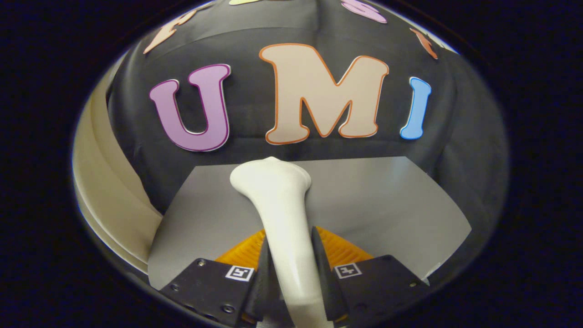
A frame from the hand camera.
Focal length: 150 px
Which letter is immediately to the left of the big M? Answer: The purple U
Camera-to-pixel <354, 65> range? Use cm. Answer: Depth: 27.7 centimetres.
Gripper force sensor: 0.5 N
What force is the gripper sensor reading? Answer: 0.5 N
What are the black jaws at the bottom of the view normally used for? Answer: Gripping and holding objects
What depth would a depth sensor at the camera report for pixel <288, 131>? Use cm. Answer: About 38.9 centimetres.
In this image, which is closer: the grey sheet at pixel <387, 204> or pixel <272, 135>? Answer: The grey sheet at pixel <387, 204> is closest.
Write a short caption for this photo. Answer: Gripper holding a white object near colourful letters
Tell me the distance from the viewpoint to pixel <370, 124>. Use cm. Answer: Roughly 40.3 centimetres.
